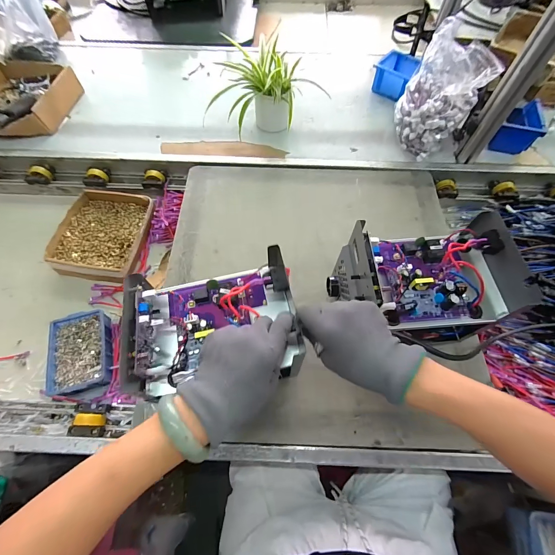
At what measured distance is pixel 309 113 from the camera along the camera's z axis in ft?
2.620

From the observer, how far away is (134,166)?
759mm

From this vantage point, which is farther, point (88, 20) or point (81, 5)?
point (81, 5)

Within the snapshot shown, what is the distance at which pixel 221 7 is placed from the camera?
40.63 inches

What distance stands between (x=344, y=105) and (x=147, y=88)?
23.18 inches

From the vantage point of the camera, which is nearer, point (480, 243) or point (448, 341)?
point (480, 243)

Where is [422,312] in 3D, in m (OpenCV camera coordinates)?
(0.202, 0.049, 0.413)

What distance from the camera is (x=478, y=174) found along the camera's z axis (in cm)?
76.1

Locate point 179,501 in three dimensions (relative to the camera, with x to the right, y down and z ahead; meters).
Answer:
(-0.335, 0.767, 1.014)

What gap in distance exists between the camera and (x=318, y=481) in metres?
0.570

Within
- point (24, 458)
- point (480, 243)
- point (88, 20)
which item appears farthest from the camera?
point (88, 20)

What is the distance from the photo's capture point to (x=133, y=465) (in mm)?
250

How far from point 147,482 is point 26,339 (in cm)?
55.0

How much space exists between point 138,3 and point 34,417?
52.75 inches

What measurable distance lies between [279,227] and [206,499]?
0.963m

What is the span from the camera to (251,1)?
1.111m

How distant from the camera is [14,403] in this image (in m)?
0.534

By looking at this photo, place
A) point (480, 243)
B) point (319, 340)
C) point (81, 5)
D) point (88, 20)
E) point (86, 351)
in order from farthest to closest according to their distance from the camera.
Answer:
point (81, 5) → point (88, 20) → point (86, 351) → point (480, 243) → point (319, 340)

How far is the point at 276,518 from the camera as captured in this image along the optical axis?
465 millimetres

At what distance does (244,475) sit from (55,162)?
88.0cm

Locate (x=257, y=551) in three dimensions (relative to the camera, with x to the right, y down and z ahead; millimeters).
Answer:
(-29, 400, 431)

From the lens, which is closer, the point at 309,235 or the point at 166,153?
the point at 309,235

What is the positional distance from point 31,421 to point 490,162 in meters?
1.126
